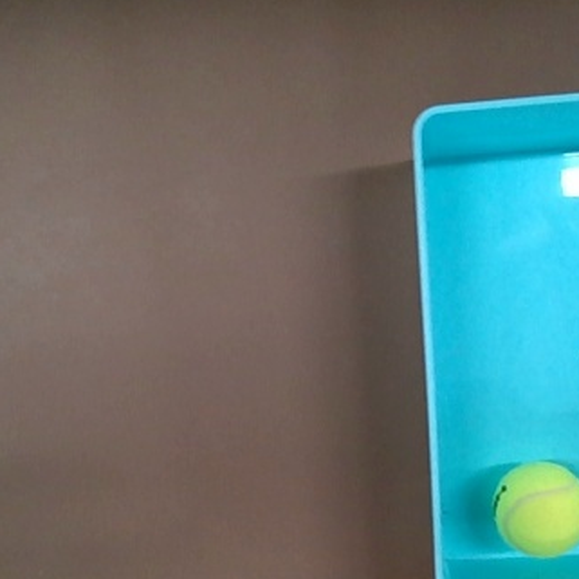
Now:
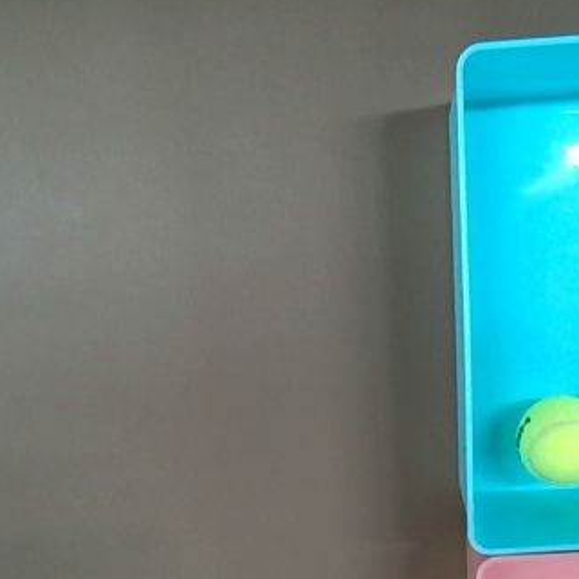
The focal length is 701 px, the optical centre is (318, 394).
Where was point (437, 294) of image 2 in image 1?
[408, 356]
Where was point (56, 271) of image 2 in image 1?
[17, 334]
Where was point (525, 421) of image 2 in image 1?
[501, 489]
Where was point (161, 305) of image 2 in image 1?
[124, 369]
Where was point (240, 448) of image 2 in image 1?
[207, 515]
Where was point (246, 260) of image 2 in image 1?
[210, 322]
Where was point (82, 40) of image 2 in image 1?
[40, 101]
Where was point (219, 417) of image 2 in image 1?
[185, 483]
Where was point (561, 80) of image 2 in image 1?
[531, 137]
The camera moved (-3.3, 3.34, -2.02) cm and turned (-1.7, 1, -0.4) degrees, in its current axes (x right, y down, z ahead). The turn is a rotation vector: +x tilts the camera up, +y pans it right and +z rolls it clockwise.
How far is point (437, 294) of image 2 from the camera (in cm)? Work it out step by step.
In image 1: (408, 356)
Lens distortion: small
Without the rotation = (408, 356) rotated by (1.7, -1, 0.4) degrees = (396, 336)
Disparity in y = 336 − 294 = 42 px
Pixels from centre = 336 − 394 = -58 px
Depth = (focal length × move down − pixels from centre × move ahead) / disparity = (701 × 3.34 − (-58) × (-2.02)) / 42 = (2341.34 − 117.16) / 42 = 2224.18 / 42 = 53.0 cm
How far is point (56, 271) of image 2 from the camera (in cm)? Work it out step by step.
In image 1: (17, 334)
Lens distortion: small
Without the rotation = (17, 334) rotated by (1.7, -1, 0.4) degrees = (2, 310)
Disparity in x = 2 − 56 = -54 px
Pixels from centre = 2 − 318 = -316 px
Depth = (focal length × move right − pixels from centre × move ahead) / disparity = (701 × (-3.3) − (-316) × (-2.02)) / (-54) = (-2313.3 − 638.32) / (-54) = -2951.62 / (-54) = 54.7 cm
